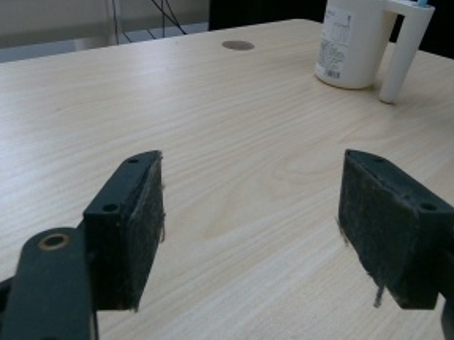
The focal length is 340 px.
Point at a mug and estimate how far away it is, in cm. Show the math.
Position in the image: (351, 35)
Opposite edges: (323, 27), (414, 55)
Apparent size = sqrt((414 - 323)^2 + (55 - 27)^2) = 95 px
Physical size: about 9.6 cm
Distance = focal length * physical size / apparent size = 340 * 9.6 / 95 = 34.4 cm
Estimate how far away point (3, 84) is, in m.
0.343
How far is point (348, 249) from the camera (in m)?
0.193
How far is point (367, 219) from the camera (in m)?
0.087
